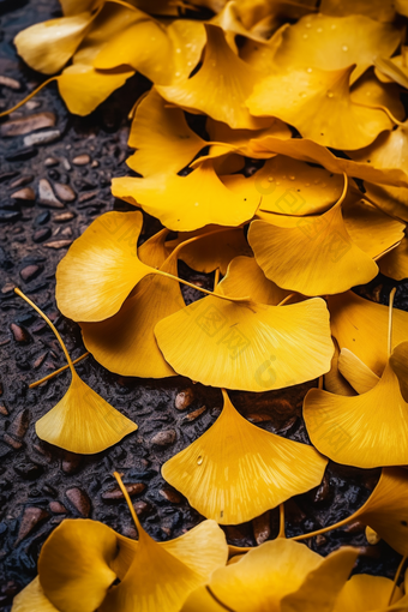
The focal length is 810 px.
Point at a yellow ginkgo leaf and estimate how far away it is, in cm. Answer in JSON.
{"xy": [247, 343], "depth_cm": 30.1}
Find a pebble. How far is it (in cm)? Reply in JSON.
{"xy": [120, 495], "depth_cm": 29.8}
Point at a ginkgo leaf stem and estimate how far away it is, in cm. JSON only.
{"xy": [51, 325], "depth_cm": 32.3}
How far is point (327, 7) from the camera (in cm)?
38.3
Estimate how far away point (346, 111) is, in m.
0.344
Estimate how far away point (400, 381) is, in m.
0.292
